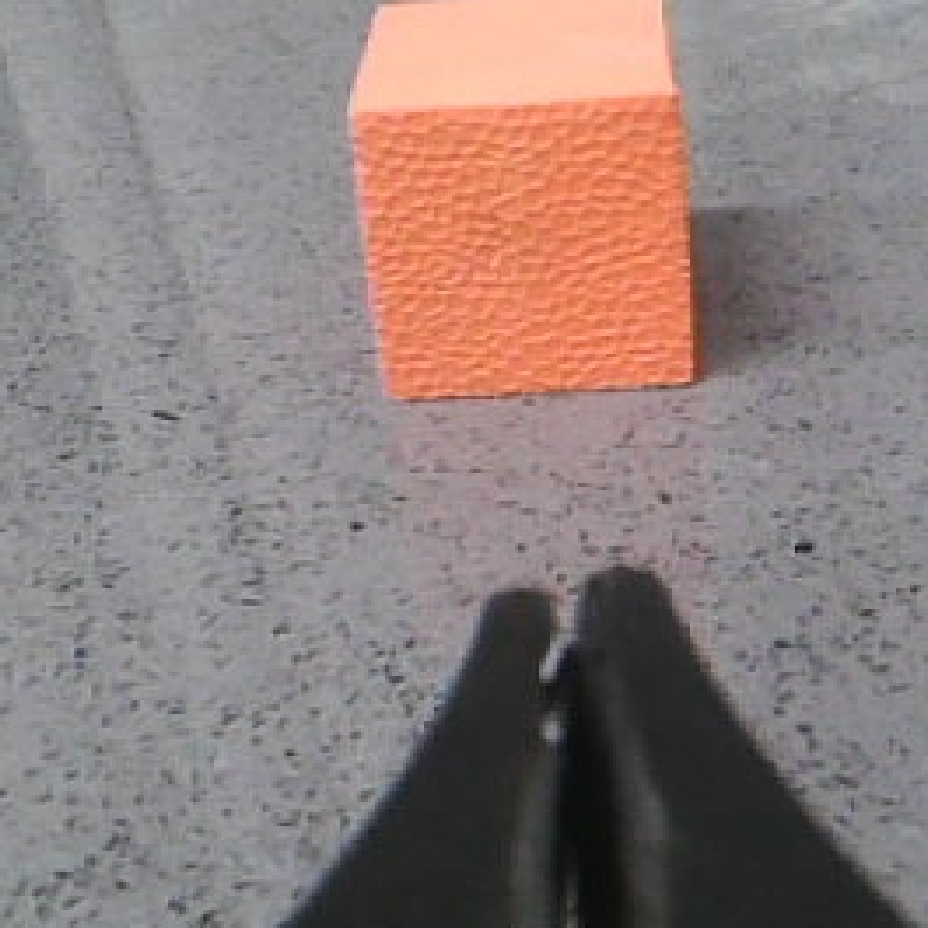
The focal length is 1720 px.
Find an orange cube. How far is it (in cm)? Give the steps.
Pixel: (520, 131)
Opposite edges: (363, 203), (688, 183)
Size in pixels = √((688 − 363)² + (203 − 183)²) = 326 px
Physical size ≈ 5.8 cm
Depth = focal length × physical size ÷ size in pixels = 1720 × 5.8 ÷ 326 = 30.6 cm
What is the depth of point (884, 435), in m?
0.304
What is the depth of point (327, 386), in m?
0.335
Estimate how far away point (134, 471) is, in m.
0.311
